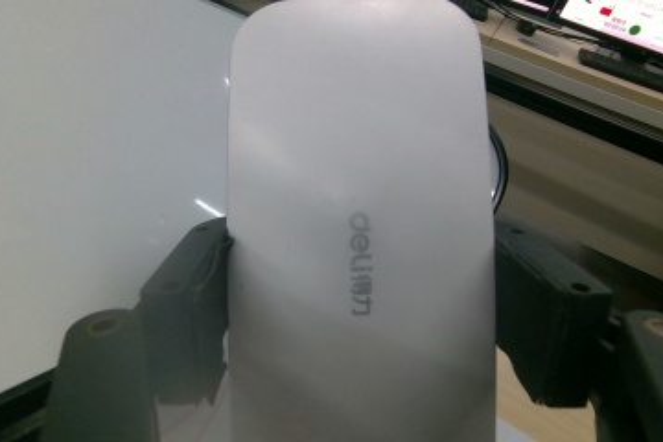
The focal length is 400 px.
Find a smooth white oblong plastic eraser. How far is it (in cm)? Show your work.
Pixel: (360, 207)
Endpoints: (229, 220), (490, 220)
Span in the image = 490 - 229 = 261 px
Real span ≈ 5.8 cm
Depth = focal length × real span / span in the image = 400 × 5.8 / 261 = 8.9 cm
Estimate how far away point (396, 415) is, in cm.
8.6
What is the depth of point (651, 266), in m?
1.32
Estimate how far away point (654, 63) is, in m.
1.30
